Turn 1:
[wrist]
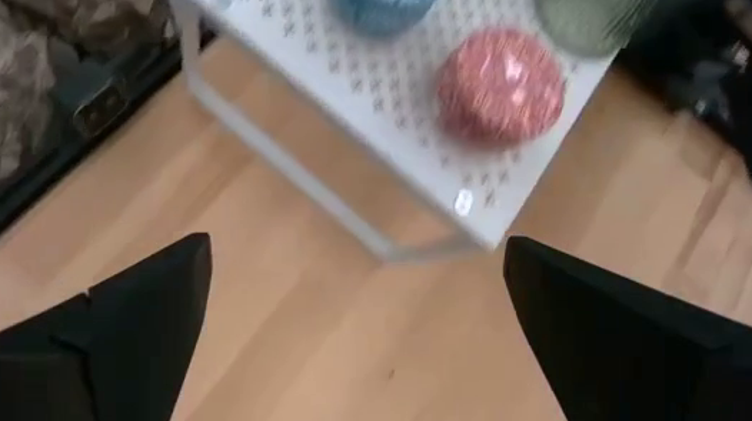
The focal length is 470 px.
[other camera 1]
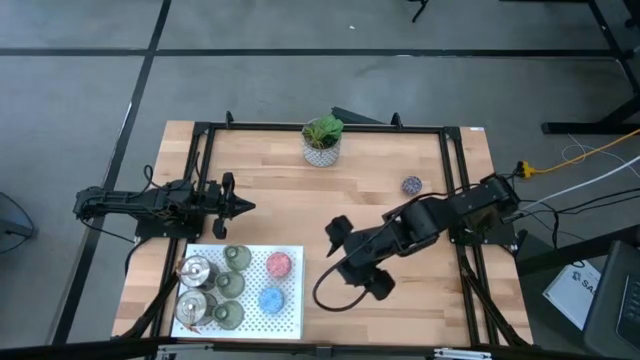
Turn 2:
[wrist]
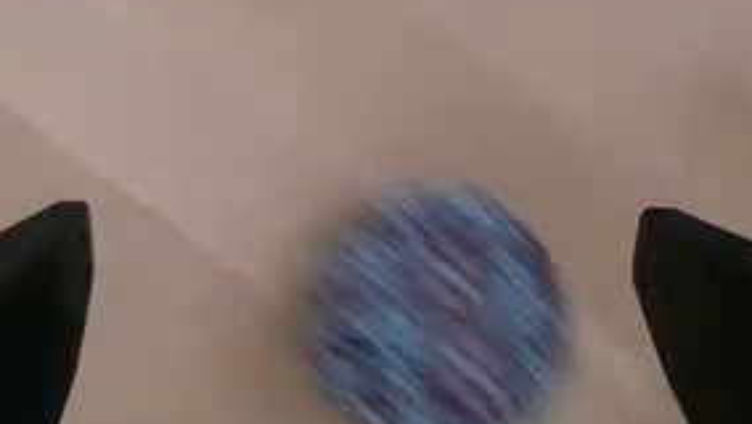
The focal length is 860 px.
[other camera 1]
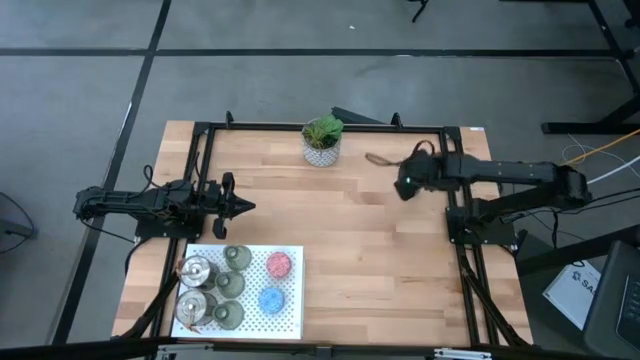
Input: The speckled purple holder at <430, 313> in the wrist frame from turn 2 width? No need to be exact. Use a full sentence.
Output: The span of the speckled purple holder at <430, 313> in the wrist frame from turn 2 from edge to edge is 7 centimeters.
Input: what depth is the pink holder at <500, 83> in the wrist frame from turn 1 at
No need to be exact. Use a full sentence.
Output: The z-distance from the camera to the pink holder at <500, 83> in the wrist frame from turn 1 is 23 centimeters.
